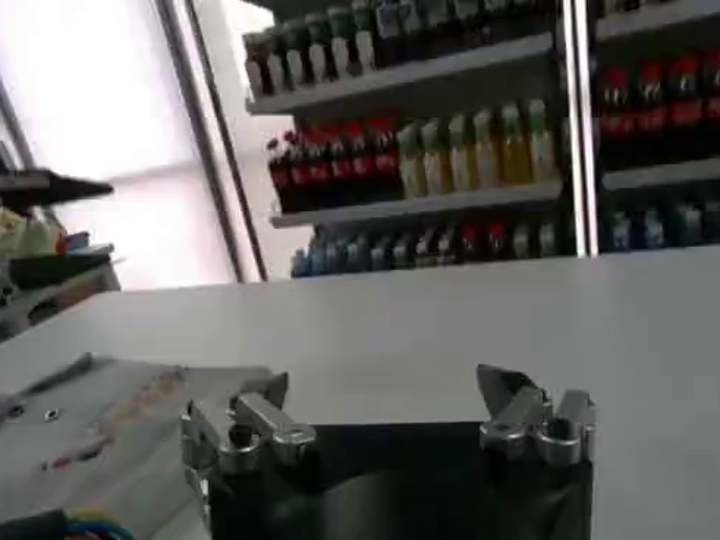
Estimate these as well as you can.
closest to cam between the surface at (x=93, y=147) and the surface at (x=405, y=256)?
surface at (x=405, y=256)
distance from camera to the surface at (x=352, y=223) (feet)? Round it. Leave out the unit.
6
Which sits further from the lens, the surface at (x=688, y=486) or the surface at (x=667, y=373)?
surface at (x=667, y=373)
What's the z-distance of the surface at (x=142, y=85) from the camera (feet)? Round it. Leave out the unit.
8
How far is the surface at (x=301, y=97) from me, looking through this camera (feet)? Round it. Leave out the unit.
5
